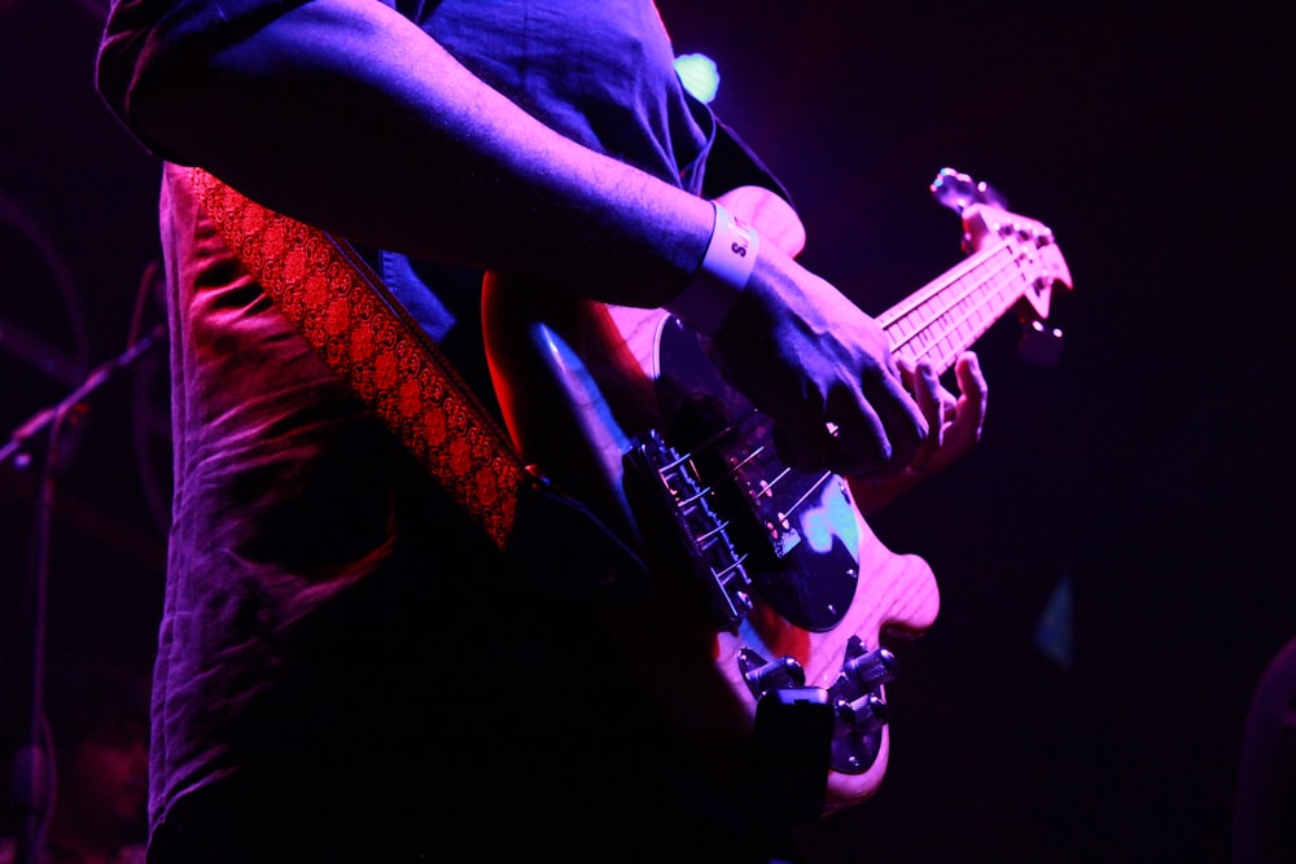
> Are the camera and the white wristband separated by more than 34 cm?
Yes.
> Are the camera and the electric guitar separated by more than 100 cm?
No.
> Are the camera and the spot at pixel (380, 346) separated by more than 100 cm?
No.
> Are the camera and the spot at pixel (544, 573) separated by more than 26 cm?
Yes.
